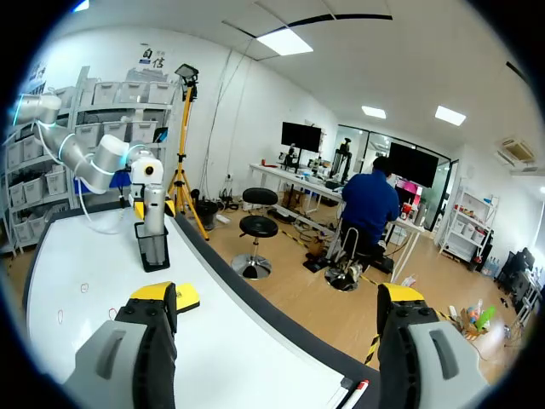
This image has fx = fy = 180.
The distance from the camera to the surface at (157, 254) comes out to 34 cm.
In this image, the depth of the holder at (154, 245) is roughly 33 cm.
The range from the camera to the surface at (330, 348) is 26 cm.
From where the picture was taken, the surface at (412, 294) is about 7 cm away.
From where the picture was taken, the surface at (404, 235) is about 279 cm away.
Between the surface at (289, 336) and the surface at (290, 207), the one lying at greater depth is the surface at (290, 207).
Seen from the camera, the surface at (278, 175) lies at a depth of 220 cm.
The 3D distance between the surface at (278, 175) and the holder at (154, 245) comes to 195 cm.
